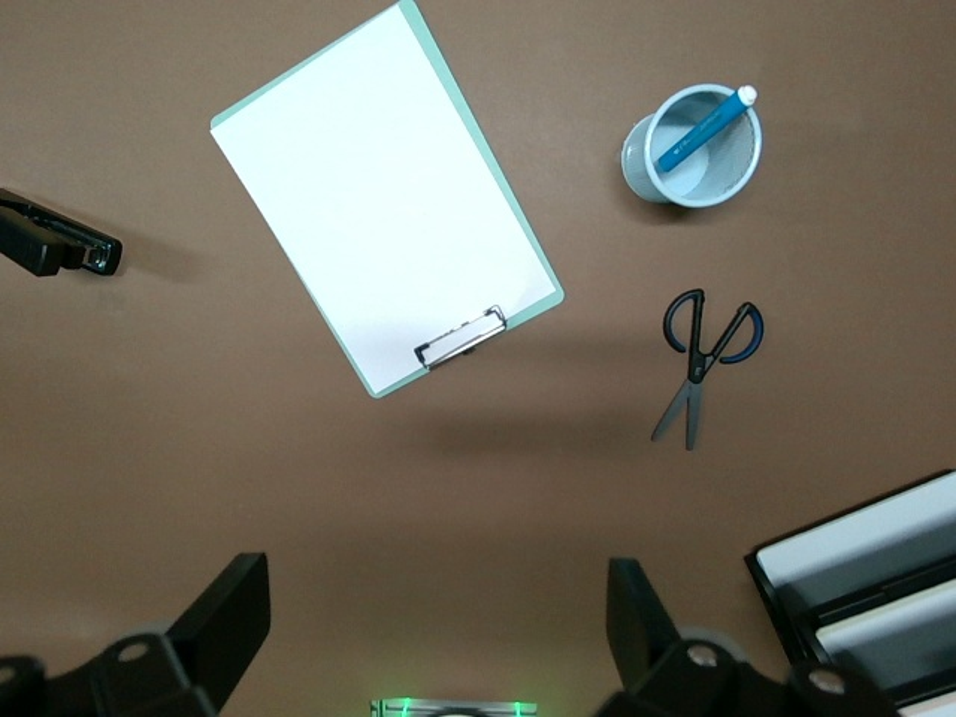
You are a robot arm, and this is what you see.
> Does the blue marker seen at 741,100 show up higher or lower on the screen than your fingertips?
In the 2D image, the blue marker seen at 741,100 appears higher than the fingertips.
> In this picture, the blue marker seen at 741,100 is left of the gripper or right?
My answer: right.
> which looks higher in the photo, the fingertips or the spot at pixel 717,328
In the photo, the spot at pixel 717,328 appears higher than the fingertips.
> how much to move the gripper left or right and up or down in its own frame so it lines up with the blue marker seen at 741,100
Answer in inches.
Go 8.0 inches to the right and 8.6 inches up.
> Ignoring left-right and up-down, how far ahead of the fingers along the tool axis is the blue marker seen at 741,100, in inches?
Still 11.1 inches.
